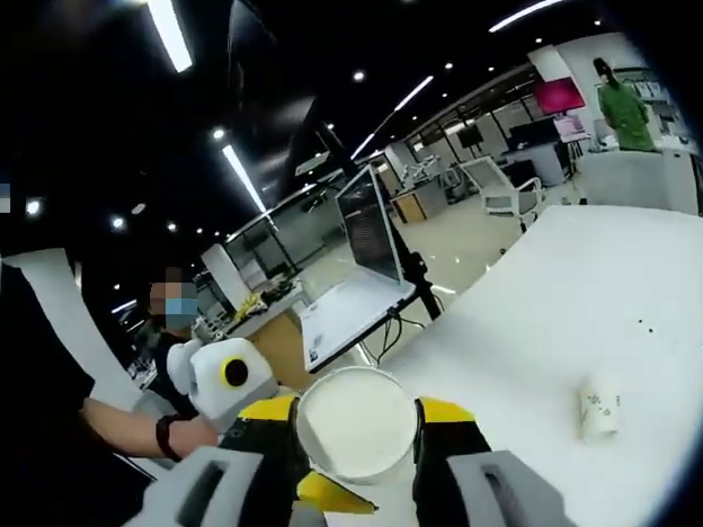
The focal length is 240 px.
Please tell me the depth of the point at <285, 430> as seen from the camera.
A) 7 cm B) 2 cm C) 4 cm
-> A
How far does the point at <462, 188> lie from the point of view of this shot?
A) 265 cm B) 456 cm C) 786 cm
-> B
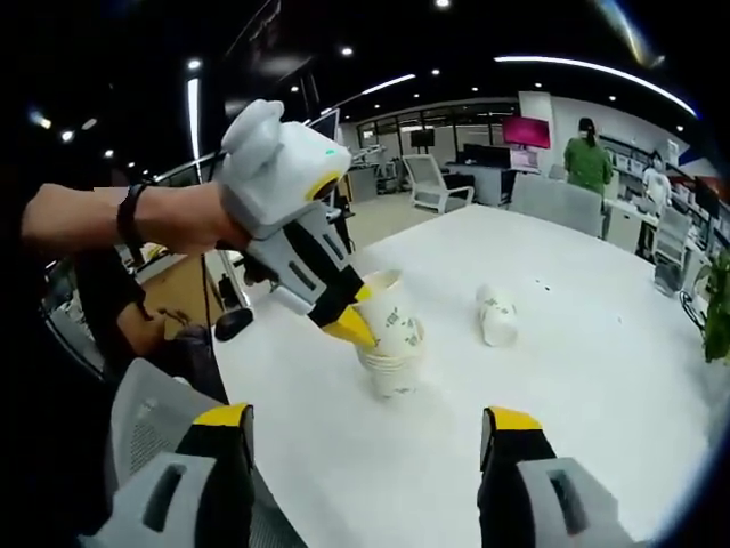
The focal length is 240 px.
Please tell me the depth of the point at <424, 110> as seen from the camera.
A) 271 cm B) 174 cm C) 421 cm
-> C
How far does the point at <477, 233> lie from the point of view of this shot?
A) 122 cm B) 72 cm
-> B
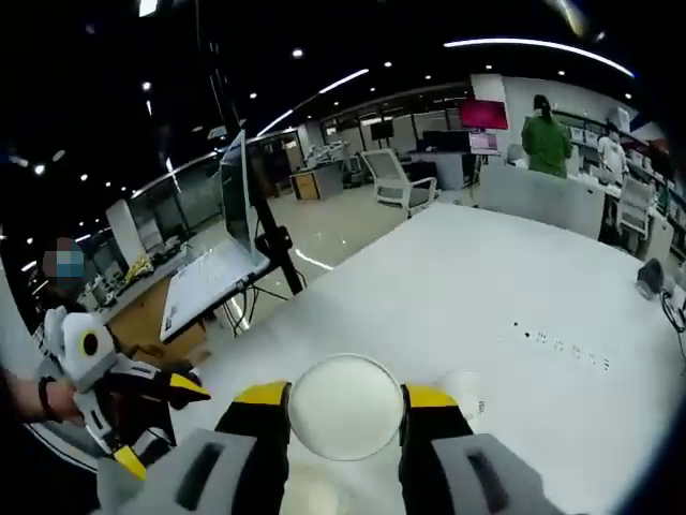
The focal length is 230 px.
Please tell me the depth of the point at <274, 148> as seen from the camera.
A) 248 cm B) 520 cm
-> B
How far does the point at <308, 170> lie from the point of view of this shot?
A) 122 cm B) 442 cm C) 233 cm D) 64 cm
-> B
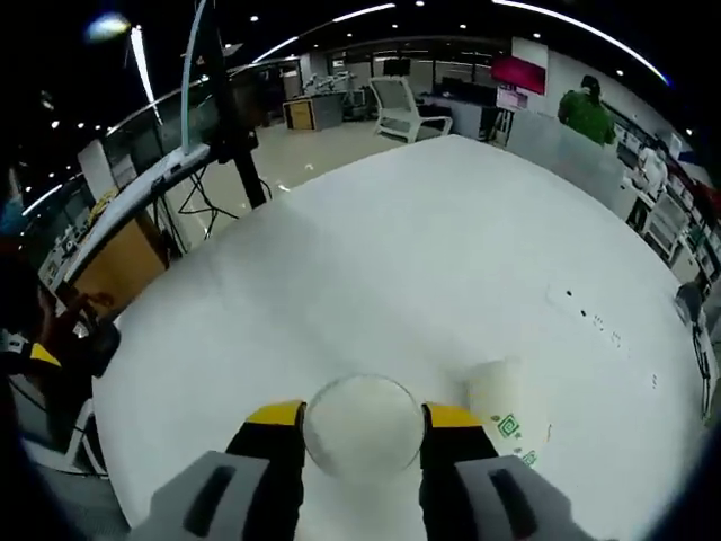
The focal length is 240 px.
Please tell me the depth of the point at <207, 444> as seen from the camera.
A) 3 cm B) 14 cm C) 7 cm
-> B
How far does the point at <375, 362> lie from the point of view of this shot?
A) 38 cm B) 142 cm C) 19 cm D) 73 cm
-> C
